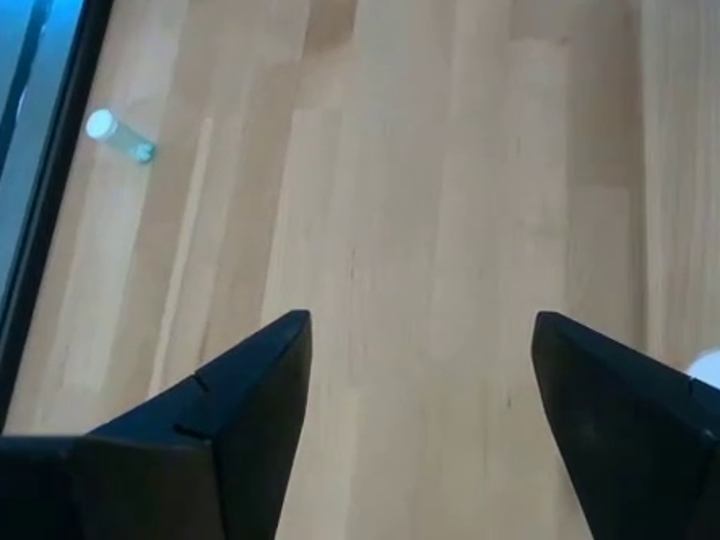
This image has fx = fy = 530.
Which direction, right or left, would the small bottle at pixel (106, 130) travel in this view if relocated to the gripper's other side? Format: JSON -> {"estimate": "right"}
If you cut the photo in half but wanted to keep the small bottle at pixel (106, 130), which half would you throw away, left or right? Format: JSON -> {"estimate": "right"}
